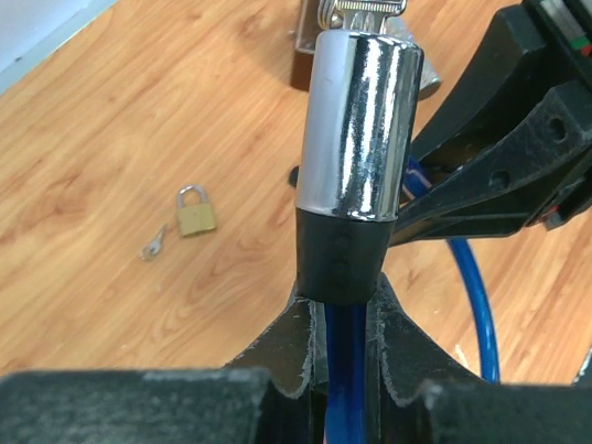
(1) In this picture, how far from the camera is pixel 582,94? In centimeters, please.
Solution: 14.6 centimeters
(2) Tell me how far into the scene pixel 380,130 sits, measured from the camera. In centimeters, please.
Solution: 10.2 centimeters
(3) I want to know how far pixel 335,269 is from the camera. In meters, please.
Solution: 0.107 meters
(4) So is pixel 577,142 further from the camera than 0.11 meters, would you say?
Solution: Yep
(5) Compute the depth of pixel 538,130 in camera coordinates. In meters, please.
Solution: 0.158 meters
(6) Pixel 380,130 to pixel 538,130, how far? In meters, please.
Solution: 0.087 meters
